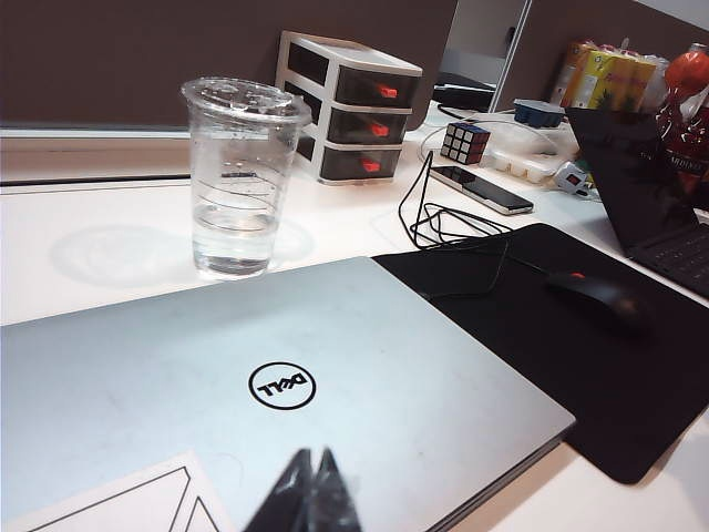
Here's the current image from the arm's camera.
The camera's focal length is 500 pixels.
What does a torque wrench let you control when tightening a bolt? How tightly it's turned
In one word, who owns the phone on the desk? Unknown
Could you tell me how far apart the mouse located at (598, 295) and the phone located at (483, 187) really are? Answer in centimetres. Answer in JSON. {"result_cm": 33}
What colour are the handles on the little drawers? Red-orange
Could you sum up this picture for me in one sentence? A white desk holds a closed Dell laptop, a clear plastic cup, a small set of drawers, a puzzle cube, a phone and a mouse on a black mat, with another laptop open at the right.
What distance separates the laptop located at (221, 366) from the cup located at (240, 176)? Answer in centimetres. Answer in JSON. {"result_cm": 14}
